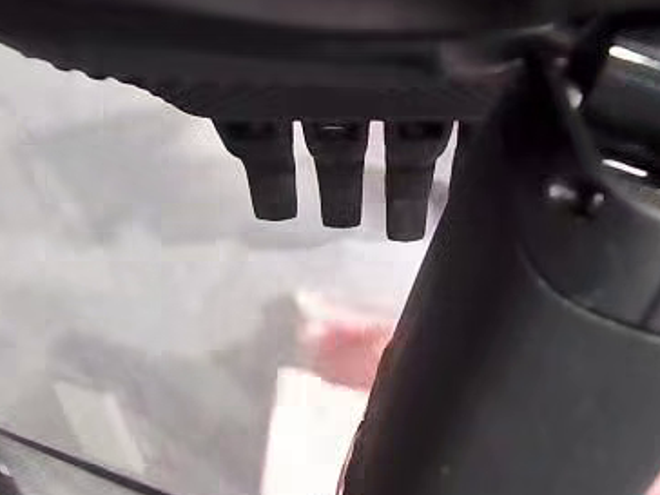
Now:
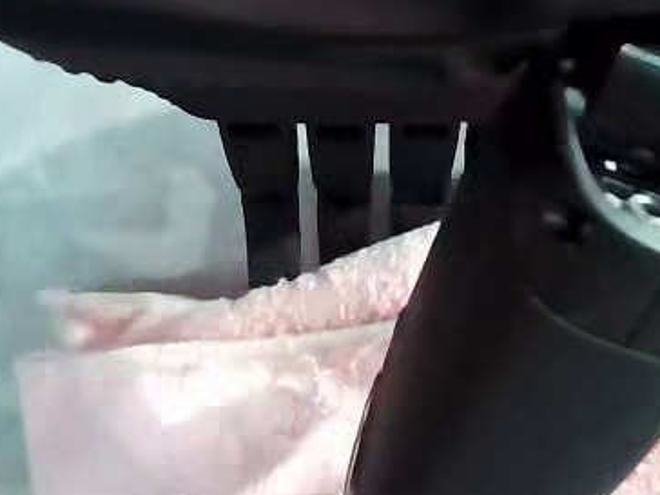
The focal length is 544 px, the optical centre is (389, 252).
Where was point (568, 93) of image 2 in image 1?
on the gripper
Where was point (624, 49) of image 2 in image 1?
on the gripper
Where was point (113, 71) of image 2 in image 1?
on the gripper
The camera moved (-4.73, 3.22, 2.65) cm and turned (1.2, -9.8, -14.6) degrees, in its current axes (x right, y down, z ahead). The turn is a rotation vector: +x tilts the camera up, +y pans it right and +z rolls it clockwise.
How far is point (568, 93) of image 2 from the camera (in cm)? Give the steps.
Same point in image 1: it moves with the camera, so can't triangulate
Depth ≈ 6.9 cm
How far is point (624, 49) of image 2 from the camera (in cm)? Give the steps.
Same point in image 1: it moves with the camera, so can't triangulate
Depth ≈ 5.8 cm
